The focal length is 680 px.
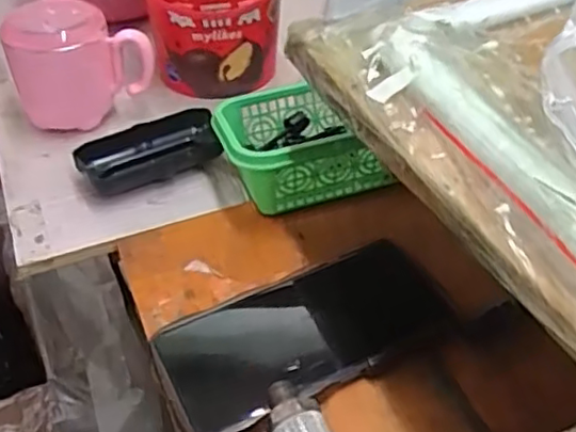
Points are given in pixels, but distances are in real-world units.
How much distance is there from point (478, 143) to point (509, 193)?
32 mm

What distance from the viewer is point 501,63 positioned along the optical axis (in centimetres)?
34.9

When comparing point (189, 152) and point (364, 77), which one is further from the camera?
point (189, 152)

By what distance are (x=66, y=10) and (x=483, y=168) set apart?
36.9cm

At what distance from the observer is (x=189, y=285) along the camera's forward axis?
432 mm

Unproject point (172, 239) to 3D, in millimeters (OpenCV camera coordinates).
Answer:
(-79, 16, 463)

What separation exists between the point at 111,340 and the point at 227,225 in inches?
13.86

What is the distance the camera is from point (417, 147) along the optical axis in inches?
12.31

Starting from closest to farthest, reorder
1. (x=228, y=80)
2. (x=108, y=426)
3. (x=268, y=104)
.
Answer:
1. (x=268, y=104)
2. (x=228, y=80)
3. (x=108, y=426)

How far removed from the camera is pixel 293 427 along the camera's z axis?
0.28 metres

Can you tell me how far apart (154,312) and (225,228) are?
0.08m

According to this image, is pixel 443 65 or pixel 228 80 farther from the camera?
pixel 228 80

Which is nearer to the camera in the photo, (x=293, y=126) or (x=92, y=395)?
(x=293, y=126)

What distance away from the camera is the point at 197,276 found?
1.429ft

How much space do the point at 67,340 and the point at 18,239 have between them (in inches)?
16.54

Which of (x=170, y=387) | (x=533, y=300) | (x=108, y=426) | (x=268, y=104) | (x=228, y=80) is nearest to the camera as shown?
(x=533, y=300)

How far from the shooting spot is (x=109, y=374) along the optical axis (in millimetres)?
724

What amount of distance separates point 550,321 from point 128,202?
0.33 metres

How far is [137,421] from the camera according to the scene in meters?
0.73

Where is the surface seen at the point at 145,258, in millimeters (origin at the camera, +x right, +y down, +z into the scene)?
(-94, 28, 451)

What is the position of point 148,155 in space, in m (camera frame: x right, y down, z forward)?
(-0.107, -0.047, 0.523)

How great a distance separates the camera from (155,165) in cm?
51.2

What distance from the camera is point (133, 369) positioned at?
71.2 centimetres
